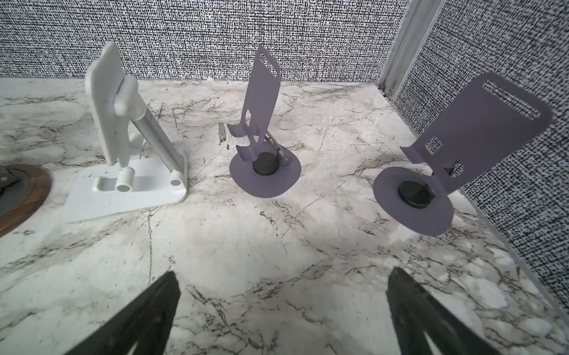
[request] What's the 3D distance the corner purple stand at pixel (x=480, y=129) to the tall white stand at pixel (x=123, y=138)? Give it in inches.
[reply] 11.1 in.
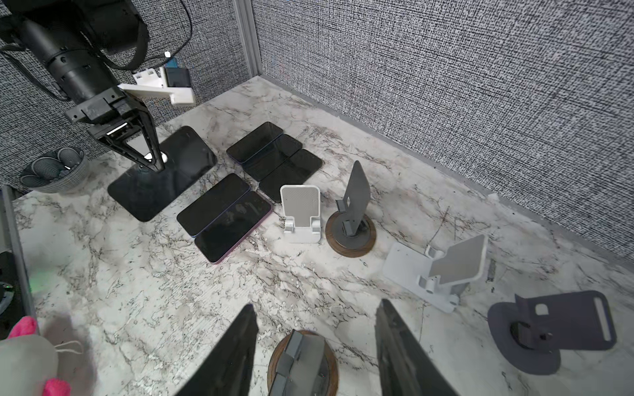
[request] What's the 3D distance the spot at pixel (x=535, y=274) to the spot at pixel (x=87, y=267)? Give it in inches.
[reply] 30.3 in.
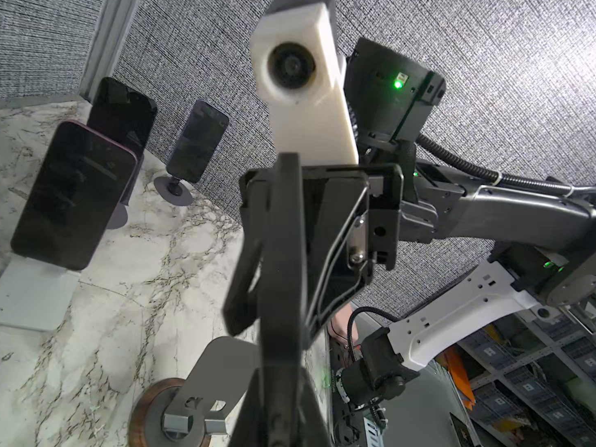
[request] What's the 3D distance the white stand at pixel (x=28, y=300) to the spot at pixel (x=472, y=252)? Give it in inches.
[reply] 35.2 in.
